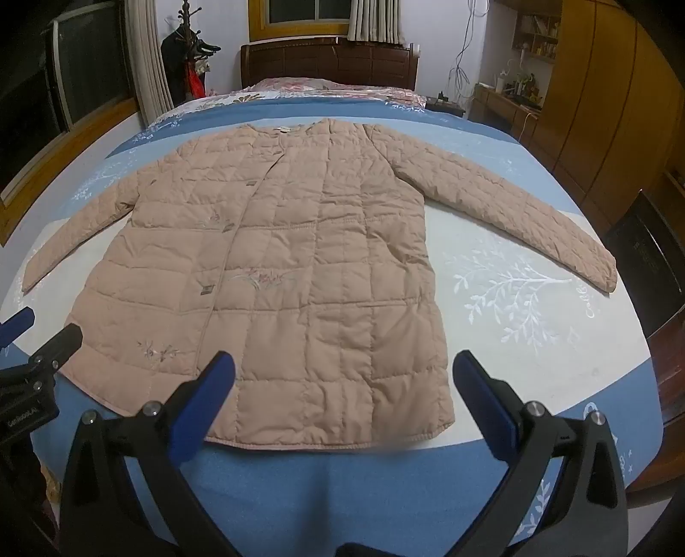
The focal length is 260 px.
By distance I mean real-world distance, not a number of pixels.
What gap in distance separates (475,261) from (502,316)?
8.2cm

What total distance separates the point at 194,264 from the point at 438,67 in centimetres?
310.3

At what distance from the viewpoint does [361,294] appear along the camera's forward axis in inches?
9.60

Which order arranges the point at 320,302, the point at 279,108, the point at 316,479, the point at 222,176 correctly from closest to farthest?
the point at 316,479
the point at 320,302
the point at 222,176
the point at 279,108

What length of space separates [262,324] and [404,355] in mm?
127

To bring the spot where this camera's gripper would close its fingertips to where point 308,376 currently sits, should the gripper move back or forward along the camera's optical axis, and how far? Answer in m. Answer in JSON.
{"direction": "forward", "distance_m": 0.070}

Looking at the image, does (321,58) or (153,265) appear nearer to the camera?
(153,265)

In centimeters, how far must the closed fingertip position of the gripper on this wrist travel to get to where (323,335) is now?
9.4

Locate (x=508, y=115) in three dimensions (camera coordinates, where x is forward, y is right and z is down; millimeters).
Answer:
(1694, 1500, -1514)

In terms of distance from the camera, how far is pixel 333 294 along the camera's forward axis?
0.246 metres

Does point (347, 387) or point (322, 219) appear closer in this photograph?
point (347, 387)

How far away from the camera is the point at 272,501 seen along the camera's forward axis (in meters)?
0.149

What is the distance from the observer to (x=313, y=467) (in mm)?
172

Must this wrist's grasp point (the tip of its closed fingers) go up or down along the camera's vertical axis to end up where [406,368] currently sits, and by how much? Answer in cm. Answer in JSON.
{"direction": "down", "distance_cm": 3.3}

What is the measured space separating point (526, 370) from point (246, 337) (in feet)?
0.938

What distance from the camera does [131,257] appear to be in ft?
0.913

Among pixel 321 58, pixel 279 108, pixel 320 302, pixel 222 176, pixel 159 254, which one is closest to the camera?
pixel 320 302

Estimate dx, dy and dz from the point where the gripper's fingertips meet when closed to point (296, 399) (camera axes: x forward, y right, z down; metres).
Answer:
(0.059, -0.038, 0.056)

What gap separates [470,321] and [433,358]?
0.091 m

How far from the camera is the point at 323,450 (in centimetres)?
18.0

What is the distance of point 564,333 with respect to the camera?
247 mm

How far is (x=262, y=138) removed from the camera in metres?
0.479

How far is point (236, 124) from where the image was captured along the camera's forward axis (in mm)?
585

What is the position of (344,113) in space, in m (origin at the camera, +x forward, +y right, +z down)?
(0.617, 0.000, -0.457)

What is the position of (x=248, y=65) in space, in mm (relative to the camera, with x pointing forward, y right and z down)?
(1958, -1014, -2285)

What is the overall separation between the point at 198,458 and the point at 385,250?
0.928 feet

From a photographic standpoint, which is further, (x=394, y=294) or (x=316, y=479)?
(x=394, y=294)
